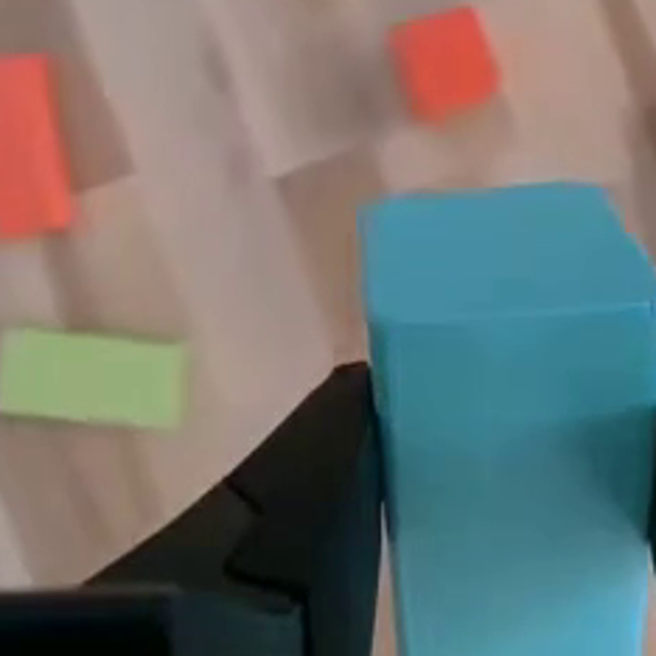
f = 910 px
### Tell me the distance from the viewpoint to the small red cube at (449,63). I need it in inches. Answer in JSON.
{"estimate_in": 11.8}

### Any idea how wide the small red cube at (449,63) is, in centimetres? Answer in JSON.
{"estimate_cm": 3.3}

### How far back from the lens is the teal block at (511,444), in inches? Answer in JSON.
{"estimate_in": 3.6}

